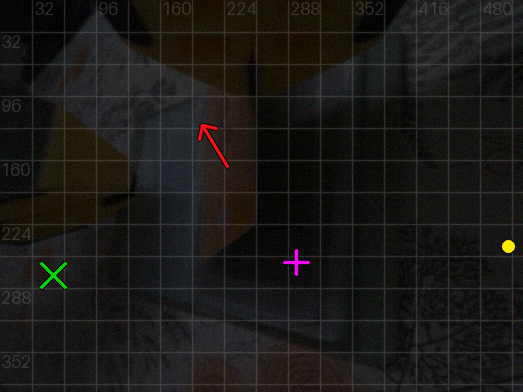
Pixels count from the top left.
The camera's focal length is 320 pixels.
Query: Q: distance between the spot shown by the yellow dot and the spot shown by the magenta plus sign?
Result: 6 cm.
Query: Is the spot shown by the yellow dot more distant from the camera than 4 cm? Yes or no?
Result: Yes.
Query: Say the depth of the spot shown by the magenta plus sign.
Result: 11 cm.
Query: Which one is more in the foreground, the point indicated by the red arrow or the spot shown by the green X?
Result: The point indicated by the red arrow.
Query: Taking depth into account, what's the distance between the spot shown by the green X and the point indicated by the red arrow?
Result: 19 cm.
